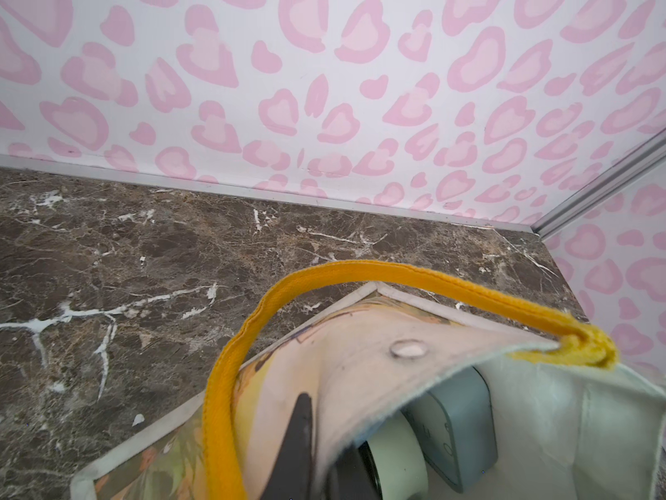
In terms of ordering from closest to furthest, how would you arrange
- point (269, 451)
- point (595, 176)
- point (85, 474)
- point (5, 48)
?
point (269, 451) < point (85, 474) < point (5, 48) < point (595, 176)

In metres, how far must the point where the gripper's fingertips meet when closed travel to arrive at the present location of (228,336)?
0.27

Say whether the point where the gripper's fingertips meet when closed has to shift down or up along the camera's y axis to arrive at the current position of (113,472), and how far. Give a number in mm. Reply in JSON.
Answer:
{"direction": "down", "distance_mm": 137}

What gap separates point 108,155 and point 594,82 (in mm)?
721

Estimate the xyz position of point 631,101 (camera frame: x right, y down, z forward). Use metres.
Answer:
(0.460, -0.215, 0.460)

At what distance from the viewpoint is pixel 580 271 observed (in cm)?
64.1

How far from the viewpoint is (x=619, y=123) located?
1.614 feet

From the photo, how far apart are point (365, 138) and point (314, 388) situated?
1.353 feet

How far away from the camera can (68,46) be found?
29.0 cm

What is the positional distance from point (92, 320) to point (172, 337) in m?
0.09

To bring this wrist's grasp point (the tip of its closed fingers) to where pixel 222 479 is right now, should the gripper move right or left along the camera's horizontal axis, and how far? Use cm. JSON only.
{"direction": "left", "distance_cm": 3.0}

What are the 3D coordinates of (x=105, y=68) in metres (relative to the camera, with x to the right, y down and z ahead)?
(-0.268, -0.200, 0.313)

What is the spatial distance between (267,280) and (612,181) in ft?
2.23

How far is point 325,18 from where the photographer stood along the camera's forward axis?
311 mm

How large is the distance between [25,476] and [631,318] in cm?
89.2

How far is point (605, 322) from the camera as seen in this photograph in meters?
0.59

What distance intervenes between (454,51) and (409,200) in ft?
0.84

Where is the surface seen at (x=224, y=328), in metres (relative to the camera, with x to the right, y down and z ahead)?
(-0.135, 0.090, 0.337)

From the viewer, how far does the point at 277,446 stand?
3.53 inches

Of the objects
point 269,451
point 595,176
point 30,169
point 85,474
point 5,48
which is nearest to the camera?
point 269,451

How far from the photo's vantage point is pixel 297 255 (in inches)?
16.74

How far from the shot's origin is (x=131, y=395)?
273mm

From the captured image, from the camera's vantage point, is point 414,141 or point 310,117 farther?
point 414,141

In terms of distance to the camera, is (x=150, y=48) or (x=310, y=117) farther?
(x=310, y=117)

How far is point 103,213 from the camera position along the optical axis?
359 millimetres

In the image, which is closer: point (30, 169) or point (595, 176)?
point (30, 169)

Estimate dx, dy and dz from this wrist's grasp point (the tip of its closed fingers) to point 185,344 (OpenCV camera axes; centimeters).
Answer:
(-16.6, 5.2, 21.8)
